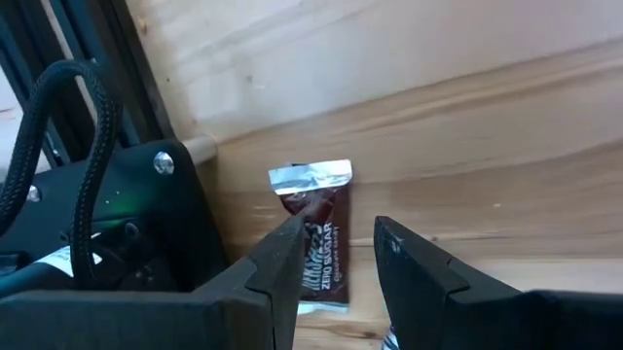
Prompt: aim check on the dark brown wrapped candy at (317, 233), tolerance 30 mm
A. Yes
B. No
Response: A

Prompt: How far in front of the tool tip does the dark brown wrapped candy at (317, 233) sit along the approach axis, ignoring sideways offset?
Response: 1.5 cm

